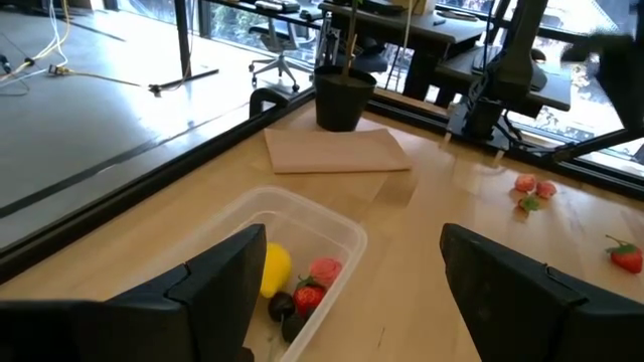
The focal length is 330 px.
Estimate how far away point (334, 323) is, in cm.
30.2
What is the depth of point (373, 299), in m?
0.332
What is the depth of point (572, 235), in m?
0.476
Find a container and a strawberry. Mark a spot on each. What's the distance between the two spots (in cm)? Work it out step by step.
Container: at (314, 231), depth ≈ 31.1 cm
Strawberry: at (309, 295), depth ≈ 28.3 cm
Gap across the image ≈ 5.1 cm
Depth gap = 31.1 - 28.3 = 2.8 cm
Distance = √(gap across the image² + depth gap²) = √(5.1² + 2.8²) = 5.8 cm
